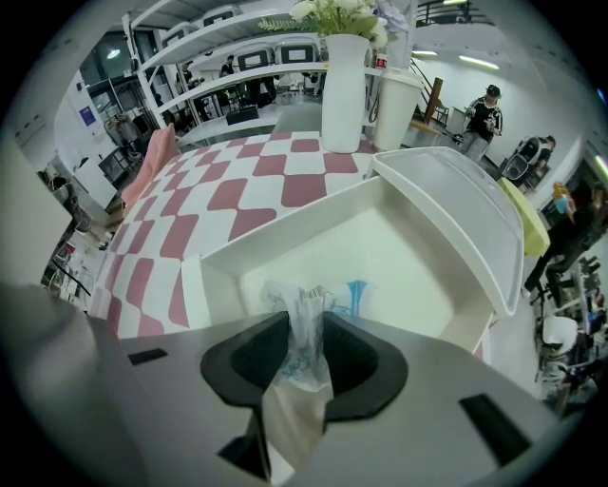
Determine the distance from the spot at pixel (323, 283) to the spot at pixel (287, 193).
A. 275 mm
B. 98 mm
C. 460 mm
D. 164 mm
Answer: D.
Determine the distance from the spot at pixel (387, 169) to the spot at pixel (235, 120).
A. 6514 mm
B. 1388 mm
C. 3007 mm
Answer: B.
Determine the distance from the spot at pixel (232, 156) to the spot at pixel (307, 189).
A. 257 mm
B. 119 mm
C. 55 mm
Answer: A.
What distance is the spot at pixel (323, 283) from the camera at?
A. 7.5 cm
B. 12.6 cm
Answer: B.
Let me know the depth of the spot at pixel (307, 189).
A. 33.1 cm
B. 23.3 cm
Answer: B.
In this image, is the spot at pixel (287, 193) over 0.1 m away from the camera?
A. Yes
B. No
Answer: A.
